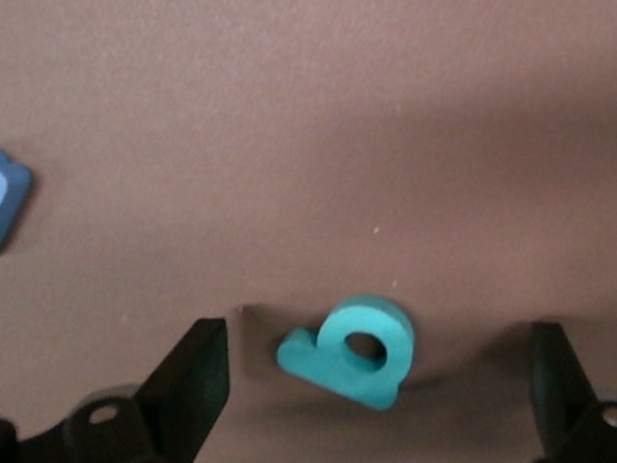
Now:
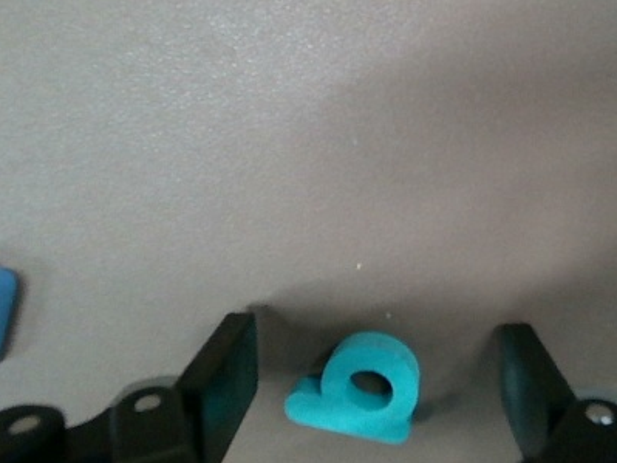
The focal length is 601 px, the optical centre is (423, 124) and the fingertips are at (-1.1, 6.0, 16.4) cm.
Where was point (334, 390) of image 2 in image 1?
[329, 346]
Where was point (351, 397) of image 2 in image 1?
[345, 355]
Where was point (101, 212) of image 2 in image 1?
[130, 128]
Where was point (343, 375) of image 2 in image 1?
[341, 333]
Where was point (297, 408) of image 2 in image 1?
[290, 356]
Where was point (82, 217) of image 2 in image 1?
[110, 129]
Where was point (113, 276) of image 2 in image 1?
[129, 193]
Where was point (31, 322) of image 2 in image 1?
[38, 223]
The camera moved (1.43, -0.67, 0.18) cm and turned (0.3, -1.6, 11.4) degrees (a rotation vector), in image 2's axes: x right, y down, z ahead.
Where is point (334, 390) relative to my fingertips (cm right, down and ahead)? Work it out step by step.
Same point in image 1: (329, 346)
Lens distortion: small
With the camera's turn undone = (329, 346) rotated by (-0.3, 1.6, -11.4) degrees = (392, 361)
Shift in x = 392 - 334 = 58 px
Pixels from centre = 392 - 423 = -31 px
Depth = (focal length · move right - pixels from centre · move ahead) / shift = (601 · 1.43 - (-31) · 0.18) / 58 = (859.43 - (-5.58)) / 58 = 865.01 / 58 = 14.9 cm
Right of the camera = (x - centre x) · depth / focal length = (334 - 423) · 14.9 / 601 = -2.2 cm
Down from the camera = (y - centre y) · depth / focal length = (390 - 124) · 14.9 / 601 = 6.6 cm
From the fingertips = (right, down, depth) - fingertips = (-2.2, 6.6, 14.9) - (-1.1, 6.0, 16.4) = (-1.1, 0.6, -1.5) cm
Between the fingers? yes
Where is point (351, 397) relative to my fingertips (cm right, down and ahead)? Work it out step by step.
Same point in image 1: (345, 355)
Lens distortion: small
With the camera's turn undone = (345, 355) rotated by (-0.3, 1.6, -11.4) degrees = (409, 367)
Shift in x = 409 - 351 = 58 px
Pixels from centre = 409 - 423 = -14 px
Depth = (focal length · move right - pixels from centre · move ahead) / shift = (601 · 1.43 - (-14) · 0.18) / 58 = (859.43 - (-2.52)) / 58 = 861.95 / 58 = 14.9 cm
Right of the camera = (x - centre x) · depth / focal length = (351 - 423) · 14.9 / 601 = -1.8 cm
Down from the camera = (y - centre y) · depth / focal length = (397 - 124) · 14.9 / 601 = 6.8 cm
From the fingertips = (right, down, depth) - fingertips = (-1.8, 6.8, 14.9) - (-1.1, 6.0, 16.4) = (-0.7, 0.8, -1.5) cm
Between the fingers? yes
